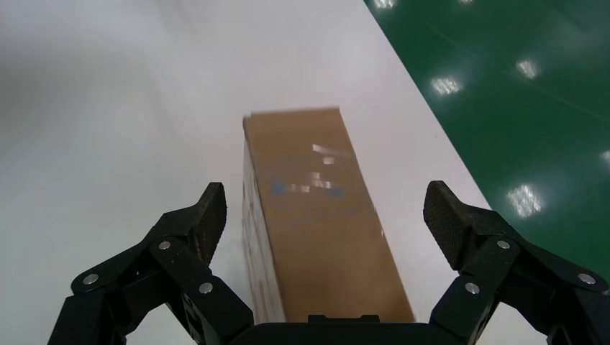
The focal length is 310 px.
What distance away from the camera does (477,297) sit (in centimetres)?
7.9

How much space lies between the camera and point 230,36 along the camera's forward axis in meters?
0.466

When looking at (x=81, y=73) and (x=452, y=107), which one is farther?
(x=452, y=107)

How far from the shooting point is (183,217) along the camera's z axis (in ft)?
0.388

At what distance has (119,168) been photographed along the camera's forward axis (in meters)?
0.357

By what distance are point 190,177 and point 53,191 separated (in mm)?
144

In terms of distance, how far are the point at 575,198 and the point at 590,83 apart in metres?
0.675

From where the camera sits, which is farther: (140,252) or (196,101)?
(196,101)

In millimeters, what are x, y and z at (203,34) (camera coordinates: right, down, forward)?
(-152, -209, 460)

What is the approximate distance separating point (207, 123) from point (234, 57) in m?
0.119

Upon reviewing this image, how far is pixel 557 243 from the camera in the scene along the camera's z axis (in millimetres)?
1208

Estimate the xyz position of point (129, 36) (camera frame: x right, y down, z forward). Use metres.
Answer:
(-0.252, -0.198, 0.440)

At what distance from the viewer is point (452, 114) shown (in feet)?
4.582

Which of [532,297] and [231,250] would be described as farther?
[231,250]

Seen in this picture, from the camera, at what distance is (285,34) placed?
0.485 meters

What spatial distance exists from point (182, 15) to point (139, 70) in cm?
12.0

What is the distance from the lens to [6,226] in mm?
318
